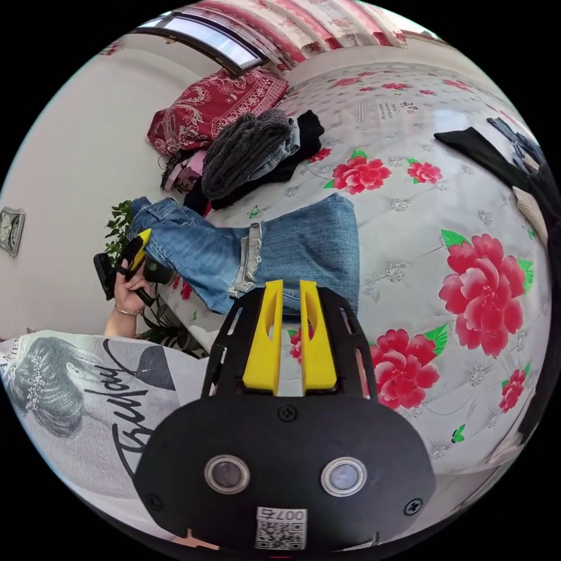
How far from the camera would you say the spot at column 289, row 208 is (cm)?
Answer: 59.5 centimeters
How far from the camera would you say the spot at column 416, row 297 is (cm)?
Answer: 29.5 centimeters
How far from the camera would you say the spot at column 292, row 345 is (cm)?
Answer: 44.3 centimeters
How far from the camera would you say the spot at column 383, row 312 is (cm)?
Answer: 33.6 centimeters
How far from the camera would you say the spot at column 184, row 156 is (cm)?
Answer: 103.0 centimeters
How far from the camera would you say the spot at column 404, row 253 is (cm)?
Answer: 33.0 centimeters
